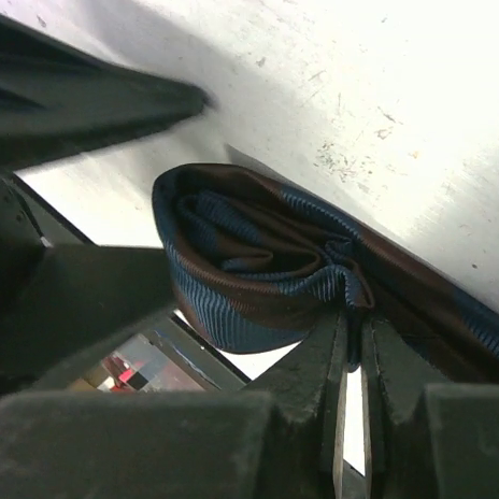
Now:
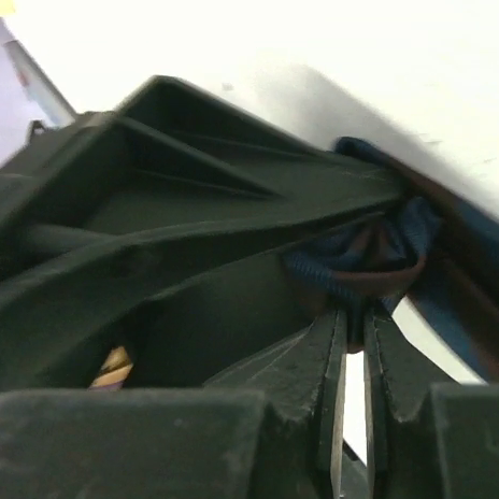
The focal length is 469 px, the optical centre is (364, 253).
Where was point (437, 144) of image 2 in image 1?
[263, 62]
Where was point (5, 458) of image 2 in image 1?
on the gripper
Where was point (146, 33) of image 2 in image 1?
out of view
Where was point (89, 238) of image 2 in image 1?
out of view
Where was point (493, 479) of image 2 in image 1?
on the gripper
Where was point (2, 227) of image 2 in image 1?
out of view
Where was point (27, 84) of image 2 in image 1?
out of view
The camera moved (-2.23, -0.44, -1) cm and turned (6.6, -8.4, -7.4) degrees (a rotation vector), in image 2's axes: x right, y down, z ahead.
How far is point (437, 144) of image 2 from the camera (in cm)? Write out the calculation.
Same point in image 1: (263, 62)
Lens distortion: small
With the camera's turn undone = (263, 62) rotated by (-6.6, 8.4, 7.4) degrees = (356, 119)
Parallax in x = 356 - 437 = -81 px
Pixels from centre = 356 - 364 = -8 px
Depth = (focal length · move right - pixels from centre · move ahead) / parallax = (469 · (-2.23) - (-8) · (-1)) / (-81) = (-1045.87 - 8) / (-81) = -1053.87 / (-81) = 13.0 cm
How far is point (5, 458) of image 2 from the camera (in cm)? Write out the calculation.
Same point in image 1: it moves with the camera, so can't triangulate
Depth by eye ≈ 3.0 cm
